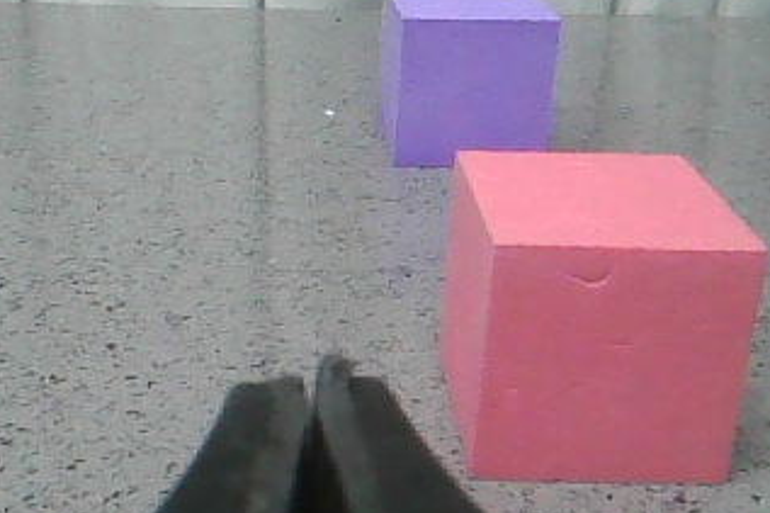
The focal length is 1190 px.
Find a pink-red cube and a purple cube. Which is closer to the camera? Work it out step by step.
Pink-red cube: pixel (603, 283), depth ≈ 25.5 cm
Purple cube: pixel (467, 52), depth ≈ 44.9 cm
Comparison: 25.5 < 44.9
Closer: pink-red cube
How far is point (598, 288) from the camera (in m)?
0.26
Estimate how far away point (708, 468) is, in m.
0.27
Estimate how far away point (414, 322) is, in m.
0.34
